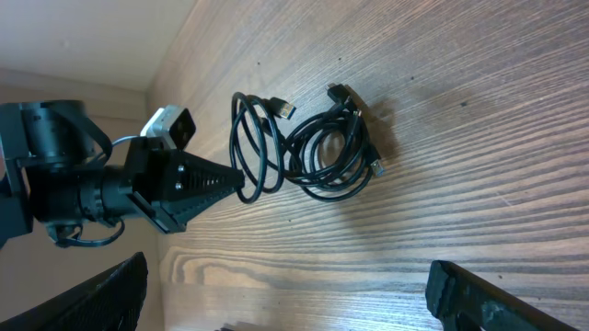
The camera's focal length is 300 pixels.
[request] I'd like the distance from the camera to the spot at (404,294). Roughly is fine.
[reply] That's 31 centimetres.
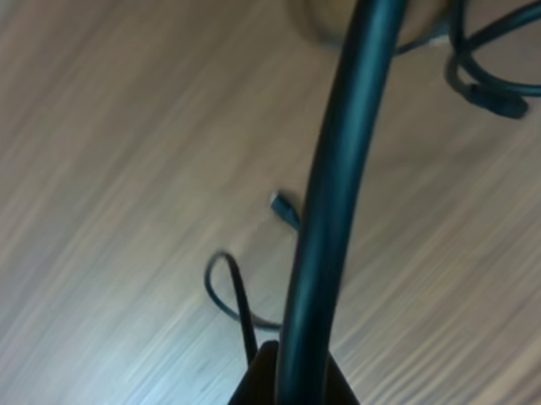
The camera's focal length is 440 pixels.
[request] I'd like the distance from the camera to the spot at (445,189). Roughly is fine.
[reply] That's 35 centimetres.
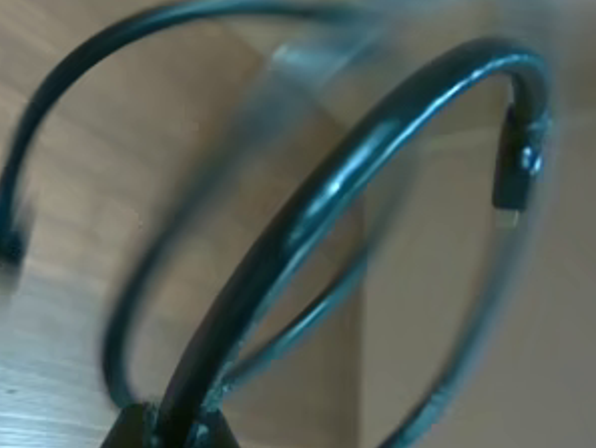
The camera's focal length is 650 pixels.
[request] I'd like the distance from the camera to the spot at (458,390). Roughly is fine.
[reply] That's 95 centimetres.
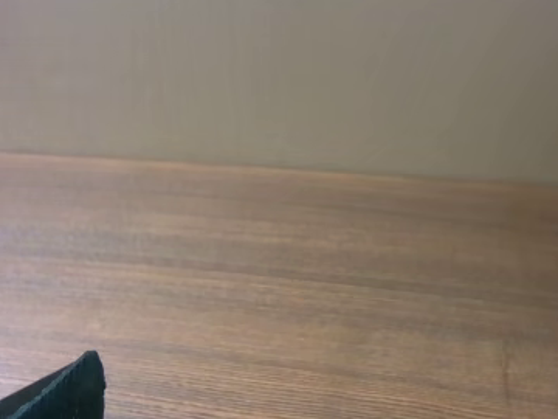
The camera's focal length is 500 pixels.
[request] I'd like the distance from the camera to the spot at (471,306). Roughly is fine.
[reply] That's 38 centimetres.
